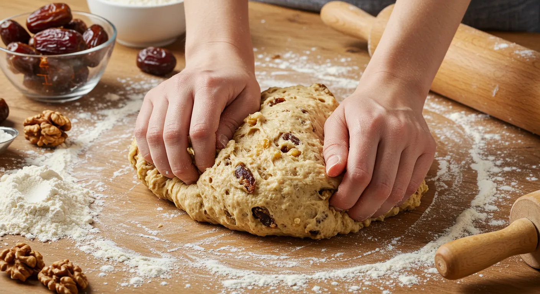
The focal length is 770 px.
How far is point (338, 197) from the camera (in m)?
0.565
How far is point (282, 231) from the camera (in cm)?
57.3
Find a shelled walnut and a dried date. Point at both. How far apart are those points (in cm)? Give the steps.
Shelled walnut: at (47, 128), depth ≈ 68.0 cm
Dried date: at (58, 41), depth ≈ 73.7 cm
Gap in the image plane ≈ 8.4 cm
Depth gap = 73.7 - 68.0 = 5.7 cm
Distance = sqrt(gap in the image plane^2 + depth gap^2) = sqrt(8.4^2 + 5.7^2) = 10.2 cm
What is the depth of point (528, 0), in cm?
89.1
